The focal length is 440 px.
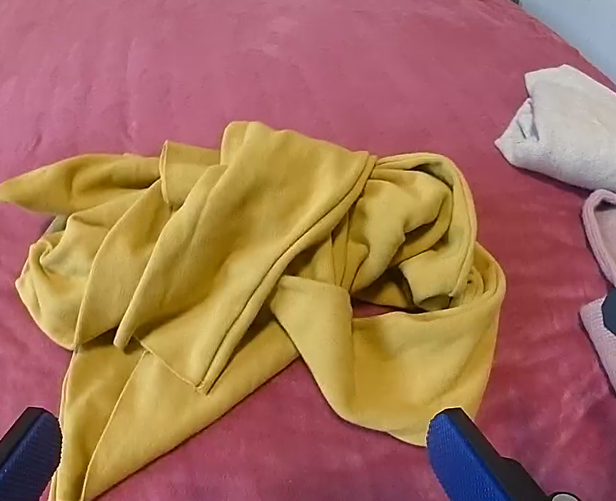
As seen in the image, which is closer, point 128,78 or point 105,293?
point 105,293

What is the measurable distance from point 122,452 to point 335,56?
50.8cm

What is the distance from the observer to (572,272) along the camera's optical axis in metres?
0.35

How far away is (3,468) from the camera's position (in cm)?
6.7

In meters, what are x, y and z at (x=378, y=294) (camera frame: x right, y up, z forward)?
(0.050, -0.030, 0.309)

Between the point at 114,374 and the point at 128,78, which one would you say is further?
the point at 128,78

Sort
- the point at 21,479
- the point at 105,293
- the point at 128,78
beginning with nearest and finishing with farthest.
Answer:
the point at 21,479 < the point at 105,293 < the point at 128,78

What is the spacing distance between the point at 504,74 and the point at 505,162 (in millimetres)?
224

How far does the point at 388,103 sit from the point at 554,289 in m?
0.27

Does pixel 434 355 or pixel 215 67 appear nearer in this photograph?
pixel 434 355

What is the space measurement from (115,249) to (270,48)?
1.307ft

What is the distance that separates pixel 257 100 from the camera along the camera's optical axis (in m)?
0.46

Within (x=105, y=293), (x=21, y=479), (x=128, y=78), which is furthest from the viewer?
(x=128, y=78)

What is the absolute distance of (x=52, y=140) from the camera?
40.1cm

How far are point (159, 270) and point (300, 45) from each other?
426 mm

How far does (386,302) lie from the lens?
12.17 inches

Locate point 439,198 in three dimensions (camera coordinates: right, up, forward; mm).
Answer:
(88, 35, 285)

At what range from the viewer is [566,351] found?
30.2cm

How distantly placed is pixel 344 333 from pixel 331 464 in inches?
3.13

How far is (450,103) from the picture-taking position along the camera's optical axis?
0.49 m

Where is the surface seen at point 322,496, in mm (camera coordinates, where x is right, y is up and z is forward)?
(13, -141, 228)

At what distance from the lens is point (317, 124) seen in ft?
1.44

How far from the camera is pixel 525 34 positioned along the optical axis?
0.70 metres
